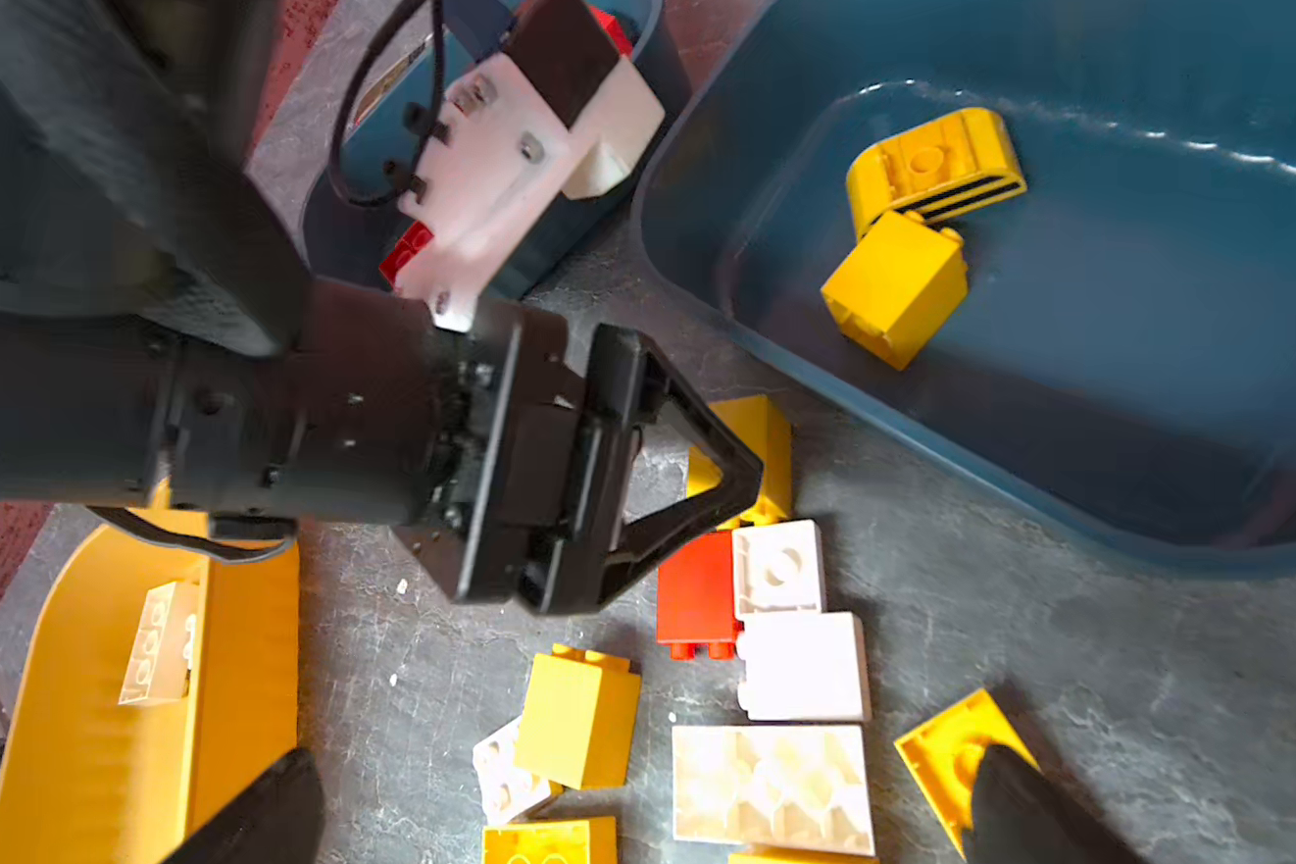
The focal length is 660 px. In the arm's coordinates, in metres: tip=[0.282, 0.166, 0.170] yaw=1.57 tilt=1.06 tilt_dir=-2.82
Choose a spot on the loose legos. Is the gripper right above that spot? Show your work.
Loose legos: pixel (770, 787)
Going straight down, the gripper lands at: (848, 793)
Error right in the image ≈ -0.025 m
Error up in the image ≈ 0.002 m
Image right, in the arm's axes = (cos(yaw), sin(yaw)) = (cos(1.57), sin(1.57)) = (0.001, 1.000)
Image up, in the arm's axes = (-sin(yaw), cos(yaw)) = (-1.000, 0.001)
Move = error right × image right + error up × image up = -0.025 × (0.001, 1.000) + 0.002 × (-1.000, 0.001) = (-0.002, -0.025) m
Target = tip + move = (0.282, 0.166) + (-0.002, -0.025) = (0.280, 0.141) m
Length of the move = √((-0.002)² + (-0.025)²) = 0.025 m
Lined up (within 0.02 m)? 0.025 ≥ 0.02, so no
